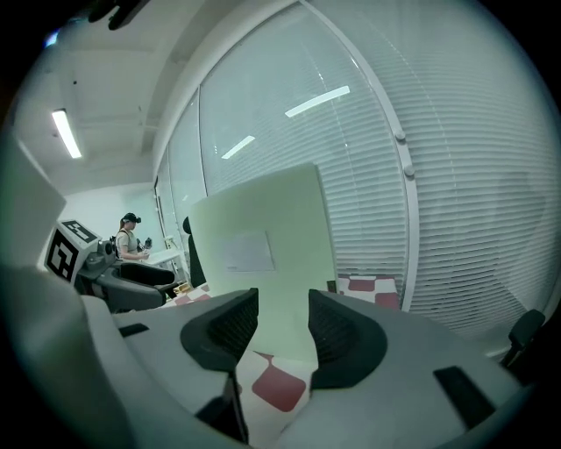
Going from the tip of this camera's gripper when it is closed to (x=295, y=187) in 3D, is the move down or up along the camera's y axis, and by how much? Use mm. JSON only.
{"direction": "up", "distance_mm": 94}

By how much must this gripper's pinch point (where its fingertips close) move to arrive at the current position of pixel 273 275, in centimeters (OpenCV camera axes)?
(-0.3, 1.7, 6.6)

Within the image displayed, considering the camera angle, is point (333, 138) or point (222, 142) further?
point (222, 142)

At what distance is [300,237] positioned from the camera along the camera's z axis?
0.499ft

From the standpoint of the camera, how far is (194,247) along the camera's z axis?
3.129 ft

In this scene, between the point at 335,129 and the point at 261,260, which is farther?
the point at 335,129

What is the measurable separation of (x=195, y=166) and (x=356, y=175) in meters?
1.159

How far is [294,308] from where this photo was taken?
0.171m

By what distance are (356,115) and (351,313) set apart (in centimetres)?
54.8

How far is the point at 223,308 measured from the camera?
0.210ft

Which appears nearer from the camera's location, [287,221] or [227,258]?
[287,221]

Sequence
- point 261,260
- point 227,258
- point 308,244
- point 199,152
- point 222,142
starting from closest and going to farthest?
point 308,244 → point 261,260 → point 227,258 → point 222,142 → point 199,152

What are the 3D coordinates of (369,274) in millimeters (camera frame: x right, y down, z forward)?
(330, 189, 427)

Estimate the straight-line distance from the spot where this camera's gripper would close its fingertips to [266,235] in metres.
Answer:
0.071

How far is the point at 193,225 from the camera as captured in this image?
215 millimetres

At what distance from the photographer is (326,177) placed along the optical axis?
0.452 metres

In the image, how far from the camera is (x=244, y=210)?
0.553ft

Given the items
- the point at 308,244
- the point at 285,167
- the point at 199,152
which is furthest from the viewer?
the point at 199,152

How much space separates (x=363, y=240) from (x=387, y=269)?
0.473 ft

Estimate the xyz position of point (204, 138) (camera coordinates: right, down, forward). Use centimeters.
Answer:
(-58.6, -64.7, 82.4)

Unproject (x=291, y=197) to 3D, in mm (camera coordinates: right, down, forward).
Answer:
(11, -30, 147)

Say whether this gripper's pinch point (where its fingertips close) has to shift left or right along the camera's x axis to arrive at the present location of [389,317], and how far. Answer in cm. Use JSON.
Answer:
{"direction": "right", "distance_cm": 6.3}

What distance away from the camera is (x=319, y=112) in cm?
40.2

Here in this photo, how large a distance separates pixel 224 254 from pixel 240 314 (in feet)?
0.451

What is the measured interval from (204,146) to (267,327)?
3.743ft

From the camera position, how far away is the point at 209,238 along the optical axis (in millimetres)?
203

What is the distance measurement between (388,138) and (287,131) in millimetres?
383
